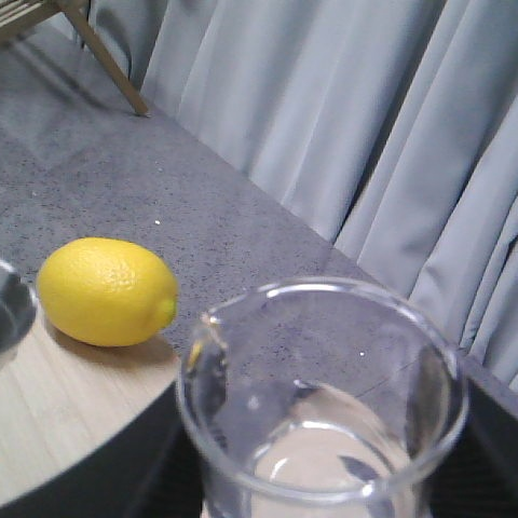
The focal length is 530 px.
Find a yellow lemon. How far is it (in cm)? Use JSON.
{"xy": [107, 290], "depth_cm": 30.3}
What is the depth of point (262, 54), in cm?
72.7
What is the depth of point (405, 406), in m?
0.114
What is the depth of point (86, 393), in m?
0.302
